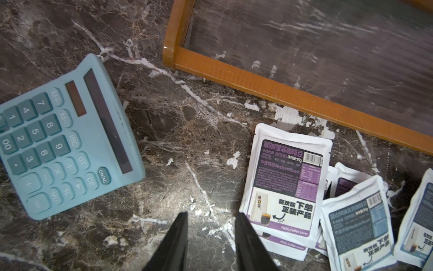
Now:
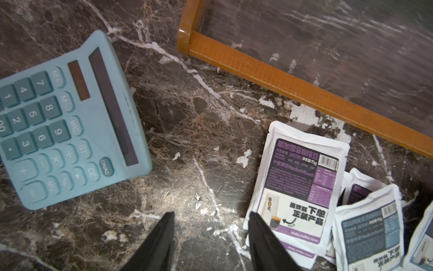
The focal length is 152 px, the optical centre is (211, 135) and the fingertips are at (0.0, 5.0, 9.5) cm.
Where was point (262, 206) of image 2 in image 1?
[252, 204]
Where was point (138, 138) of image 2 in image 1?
[131, 148]
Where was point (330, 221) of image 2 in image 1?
[318, 214]
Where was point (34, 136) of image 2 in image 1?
[37, 151]
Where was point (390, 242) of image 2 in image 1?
[378, 231]
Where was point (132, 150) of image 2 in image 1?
[126, 159]
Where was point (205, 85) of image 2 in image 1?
[192, 94]
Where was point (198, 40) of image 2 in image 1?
[182, 55]
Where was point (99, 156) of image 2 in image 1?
[97, 166]
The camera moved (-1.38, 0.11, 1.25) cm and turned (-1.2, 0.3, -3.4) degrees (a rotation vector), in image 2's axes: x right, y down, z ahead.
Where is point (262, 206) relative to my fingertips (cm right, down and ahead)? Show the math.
In image 1: (252, 204)
Lens distortion: small
Corrected for the turn = (252, 204) rotated by (1.2, -0.3, 3.4) degrees = (247, 202)
Shift in x = 247 − 262 = -15 px
Pixels from centre = 247 − 211 = 36 px
Depth = (focal length × move right − pixels from centre × move ahead) / shift = (152 × (-1.38) − 36 × 1.25) / (-15) = (-209.76 − 45) / (-15) = -254.76 / (-15) = 17.0 cm
Right of the camera ≈ 5.7 cm
Down from the camera ≈ 7.5 cm
Offset = (right, down, depth) − fingertips = (5.7, 7.5, 17.0) − (0.0, 5.0, 9.5) = (5.7, 2.5, 7.5) cm
Between the fingers? no
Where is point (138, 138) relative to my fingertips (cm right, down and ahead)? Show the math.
In image 1: (131, 148)
Lens distortion: small
Corrected for the turn = (131, 148) rotated by (1.2, -0.3, 3.4) degrees = (130, 140)
Shift in x = 130 − 138 = -8 px, too small to triangulate
Estimated depth ≈ 12.5 cm
Right of the camera = (x − centre x) × depth / focal length = (138 − 211) × 12.5 / 152 = -6.0 cm
Down from the camera = (y − centre y) × depth / focal length = (138 − 135) × 12.5 / 152 = 0.2 cm
Offset = (right, down, depth) − fingertips = (-6.0, 0.2, 12.5) − (0.0, 5.0, 9.5) = (-6.0, -4.8, 3.0) cm
Between the fingers? no
